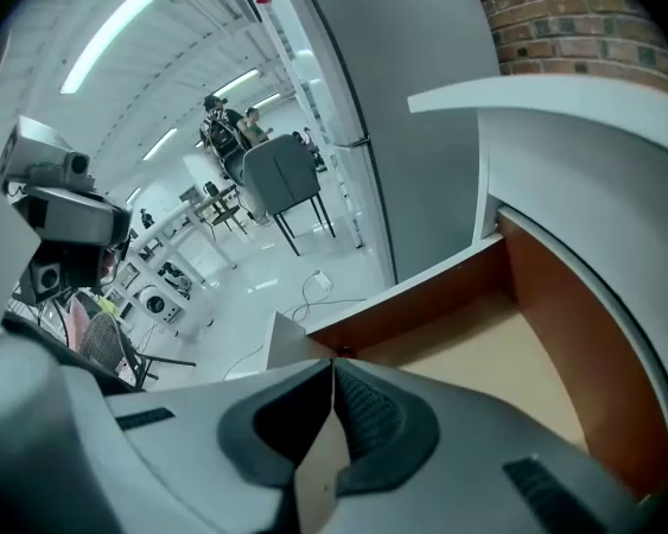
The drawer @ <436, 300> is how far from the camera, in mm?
255 mm

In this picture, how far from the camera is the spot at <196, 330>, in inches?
50.6 in

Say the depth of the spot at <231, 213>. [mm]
2304 mm

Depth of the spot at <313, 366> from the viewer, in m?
0.096 m

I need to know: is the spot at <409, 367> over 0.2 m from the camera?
yes

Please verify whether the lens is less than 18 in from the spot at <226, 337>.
no

